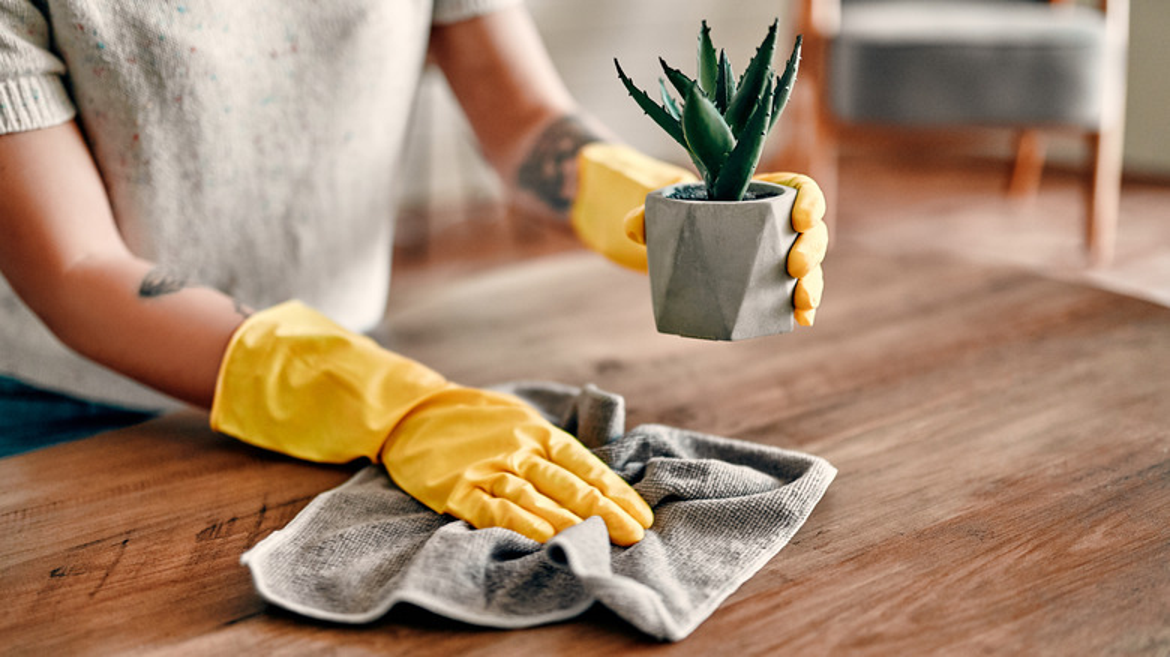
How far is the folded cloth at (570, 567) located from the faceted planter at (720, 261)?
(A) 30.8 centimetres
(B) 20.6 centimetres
(B)
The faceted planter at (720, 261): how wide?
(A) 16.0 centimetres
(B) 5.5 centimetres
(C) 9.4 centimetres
(C)
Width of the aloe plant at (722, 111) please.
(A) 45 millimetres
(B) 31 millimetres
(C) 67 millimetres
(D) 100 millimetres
(D)
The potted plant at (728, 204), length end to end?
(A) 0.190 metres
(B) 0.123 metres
(A)
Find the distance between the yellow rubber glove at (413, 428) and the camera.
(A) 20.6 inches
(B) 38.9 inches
(B)
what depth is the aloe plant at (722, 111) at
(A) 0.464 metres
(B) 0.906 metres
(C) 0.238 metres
(B)
